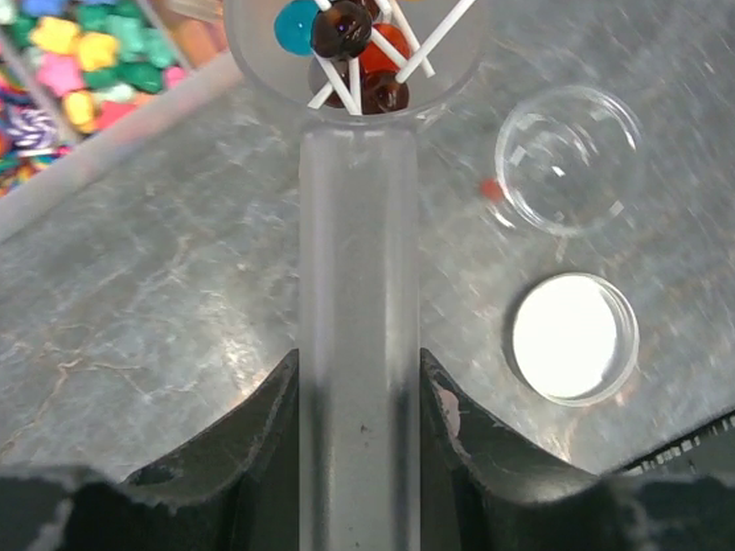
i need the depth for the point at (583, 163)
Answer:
Maybe 381 millimetres.
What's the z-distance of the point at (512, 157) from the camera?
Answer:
That's 375 millimetres.
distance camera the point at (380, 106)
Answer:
The depth is 122 millimetres.
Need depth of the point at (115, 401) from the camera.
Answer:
Maybe 349 millimetres.
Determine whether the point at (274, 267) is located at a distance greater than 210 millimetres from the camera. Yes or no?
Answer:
yes
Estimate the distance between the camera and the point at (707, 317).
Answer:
That's 394 millimetres.
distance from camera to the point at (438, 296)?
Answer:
Somewhere near 371 millimetres.
